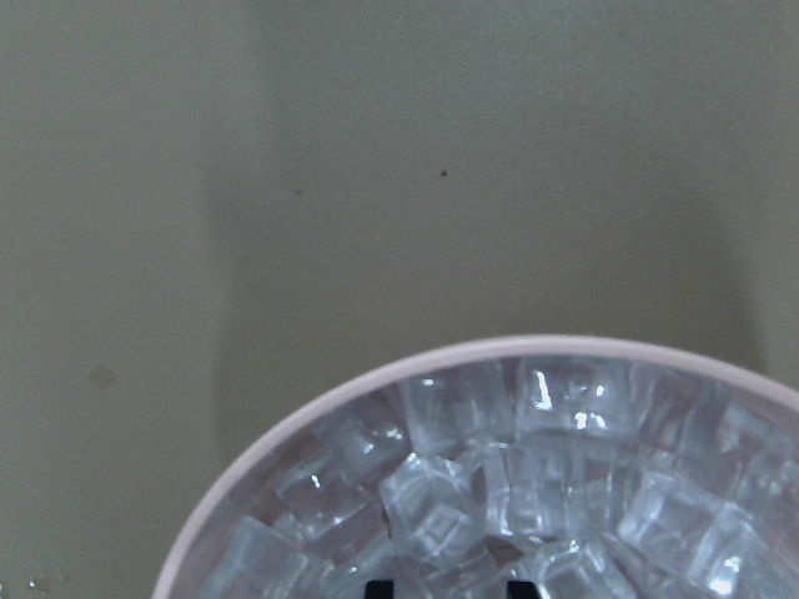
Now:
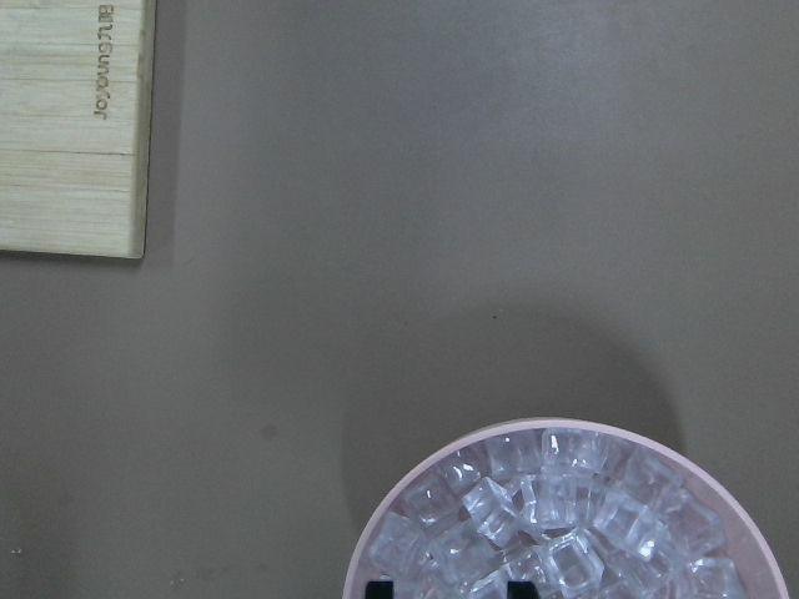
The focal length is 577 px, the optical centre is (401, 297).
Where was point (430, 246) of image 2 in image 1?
[328, 56]
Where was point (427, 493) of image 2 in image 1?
[313, 480]
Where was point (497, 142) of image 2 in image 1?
out of view
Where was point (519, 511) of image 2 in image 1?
[481, 506]
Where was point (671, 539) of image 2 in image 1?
[763, 549]
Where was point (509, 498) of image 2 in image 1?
[465, 481]
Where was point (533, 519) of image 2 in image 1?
[506, 522]
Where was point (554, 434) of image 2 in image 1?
[540, 368]
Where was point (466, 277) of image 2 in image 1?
[392, 107]
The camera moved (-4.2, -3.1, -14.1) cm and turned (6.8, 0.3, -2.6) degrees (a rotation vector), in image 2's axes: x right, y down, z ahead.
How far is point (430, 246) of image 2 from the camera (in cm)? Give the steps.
Match in image 1: (328, 56)
Lens distortion: small
Without the rotation = (328, 56) rotated by (-6.8, -0.3, 2.6) degrees = (337, 130)
Disparity in y = 130 - 246 = -116 px
Pixels from centre = 130 - 297 = -167 px
Depth = (focal length × move down - pixels from centre × move ahead) / disparity = (577 × (-3.1) - (-167) × (-14.1)) / (-116) = (-1788.7 - 2354.7) / (-116) = -4143.4 / (-116) = 35.7 cm
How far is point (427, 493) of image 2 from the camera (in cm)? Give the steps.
Match in image 1: (313, 480)
Lens distortion: small
Without the rotation = (313, 480) rotated by (-6.8, -0.3, 2.6) degrees = (296, 554)
Disparity in x = 296 - 427 = -131 px
Pixels from centre = 296 - 401 = -105 px
Depth = (focal length × move right - pixels from centre × move ahead) / disparity = (577 × (-4.2) - (-105) × (-14.1)) / (-131) = (-2423.4 - 1480.5) / (-131) = -3903.9 / (-131) = 29.8 cm
